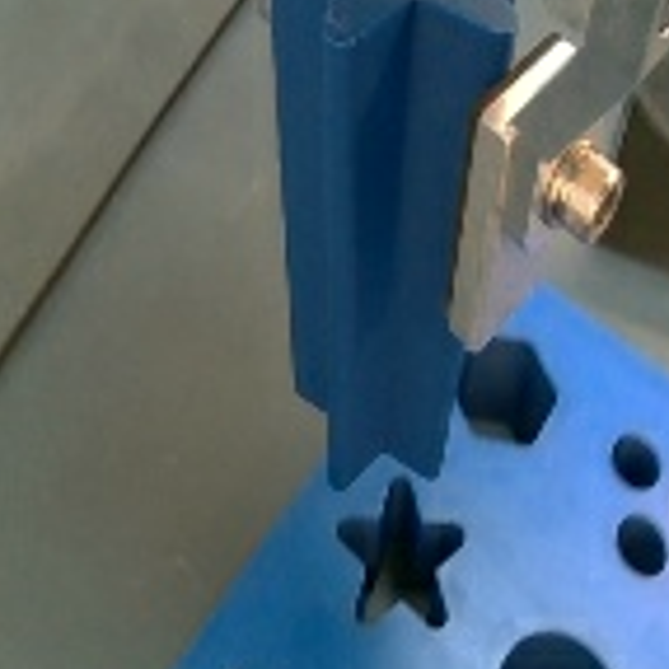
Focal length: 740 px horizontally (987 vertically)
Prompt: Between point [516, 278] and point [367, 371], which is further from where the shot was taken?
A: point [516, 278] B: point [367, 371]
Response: B

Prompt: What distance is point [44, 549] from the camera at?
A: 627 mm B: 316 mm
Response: B

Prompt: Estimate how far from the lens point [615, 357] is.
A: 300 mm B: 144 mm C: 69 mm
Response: A

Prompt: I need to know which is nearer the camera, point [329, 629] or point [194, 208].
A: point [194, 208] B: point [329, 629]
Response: B

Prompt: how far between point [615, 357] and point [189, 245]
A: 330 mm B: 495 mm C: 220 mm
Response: C

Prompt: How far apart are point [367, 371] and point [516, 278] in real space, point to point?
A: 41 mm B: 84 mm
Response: A

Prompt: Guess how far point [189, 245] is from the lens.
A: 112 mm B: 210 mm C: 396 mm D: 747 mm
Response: C

